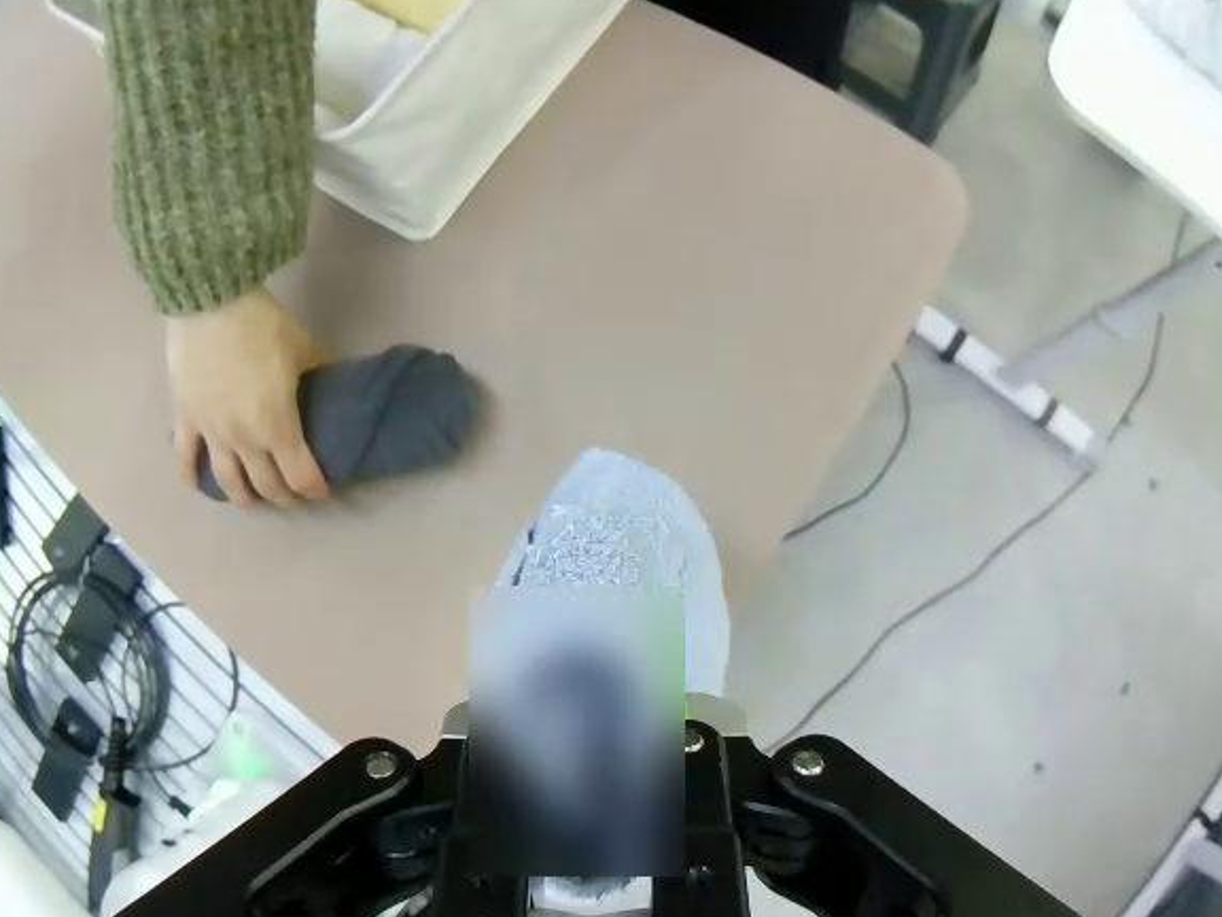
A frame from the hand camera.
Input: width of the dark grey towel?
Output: 76 mm
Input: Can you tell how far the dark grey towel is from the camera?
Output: 463 mm
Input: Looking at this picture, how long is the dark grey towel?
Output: 112 mm
